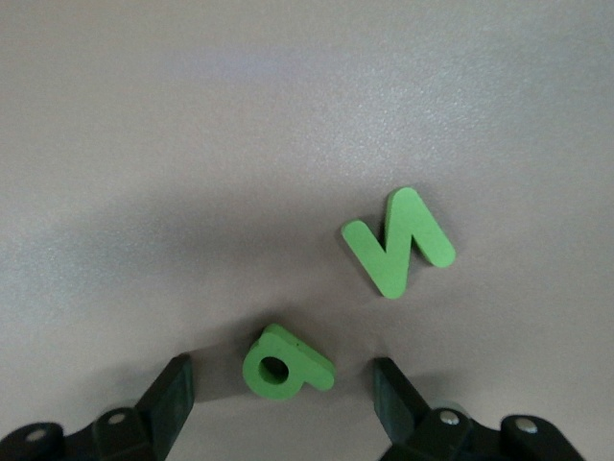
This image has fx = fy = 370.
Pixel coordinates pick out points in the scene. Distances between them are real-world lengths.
Distance (pixel column 126, row 289, pixel column 325, row 250): 80 mm
pixel column 126, row 289 depth: 145 mm
camera range to pixel column 147, row 224: 141 mm
pixel column 325, row 250 observed depth: 138 mm
